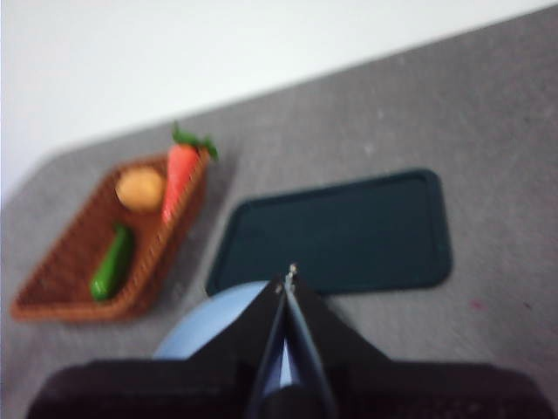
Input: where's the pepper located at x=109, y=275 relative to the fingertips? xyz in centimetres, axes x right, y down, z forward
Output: (-21.9, 5.8, 35.8)
